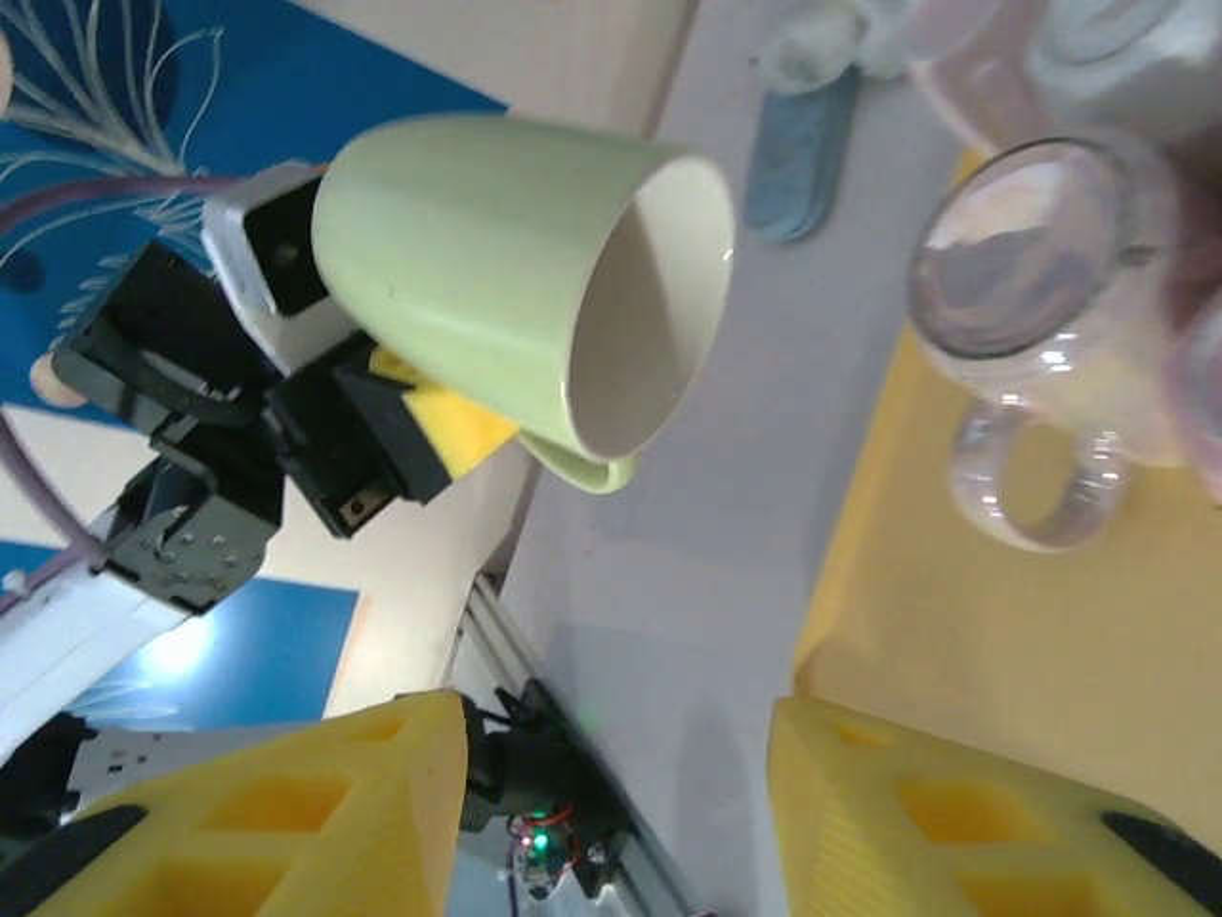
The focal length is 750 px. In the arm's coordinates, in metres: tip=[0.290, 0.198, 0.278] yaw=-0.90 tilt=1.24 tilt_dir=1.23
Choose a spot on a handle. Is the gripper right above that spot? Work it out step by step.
Handle: pixel (990, 425)
Where the gripper would land: right of the image
Gap right in the image ≈ -0.032 m
Gap up in the image ≈ 0.110 m
Image right, in the arm's axes = (cos(yaw), sin(yaw)) = (cos(-0.90), sin(-0.90)) = (0.622, -0.783)
Image up, in the arm's axes = (-sin(yaw), cos(yaw)) = (0.783, 0.622)
Move = gap right · image right + gap up · image up = -0.032 · (0.622, -0.783) + 0.110 · (0.783, 0.622) = (0.066, 0.093) m
Target = tip + move = (0.290, 0.198) + (0.066, 0.093) = (0.356, 0.291) m
Length of the move = √(0.066² + 0.093²) = 0.114 m
Lined up (within 0.02 m)? 0.114 ≥ 0.02, so no
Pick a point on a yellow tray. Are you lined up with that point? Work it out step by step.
Yellow tray: pixel (1072, 663)
Where the gripper would land: right of the image
Gap right in the image ≈ -0.073 m
Gap up in the image ≈ 0.049 m
Image right, in the arm's axes = (cos(yaw), sin(yaw)) = (cos(-0.90), sin(-0.90)) = (0.622, -0.783)
Image up, in the arm's axes = (-sin(yaw), cos(yaw)) = (0.783, 0.622)
Move = gap right · image right + gap up · image up = -0.073 · (0.622, -0.783) + 0.049 · (0.783, 0.622) = (-0.007, 0.088) m
Target = tip + move = (0.290, 0.198) + (-0.007, 0.088) = (0.283, 0.286) m
Length of the move = √((-0.007)² + 0.088²) = 0.088 m
Lined up (within 0.02 m)? 0.088 ≥ 0.02, so no
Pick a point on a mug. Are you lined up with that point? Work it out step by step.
Mug: pixel (541, 266)
Where the gripper would land: right of the image
Gap right in the image ≈ -0.037 m
Gap up in the image ≈ 0.102 m
Image right, in the arm's axes = (cos(yaw), sin(yaw)) = (cos(-0.90), sin(-0.90)) = (0.622, -0.783)
Image up, in the arm's axes = (-sin(yaw), cos(yaw)) = (0.783, 0.622)
Move = gap right · image right + gap up · image up = -0.037 · (0.622, -0.783) + 0.102 · (0.783, 0.622) = (0.057, 0.092) m
Target = tip + move = (0.290, 0.198) + (0.057, 0.092) = (0.347, 0.290) m
Length of the move = √(0.057² + 0.092²) = 0.108 m
Lined up (within 0.02 m)? 0.108 ≥ 0.02, so no
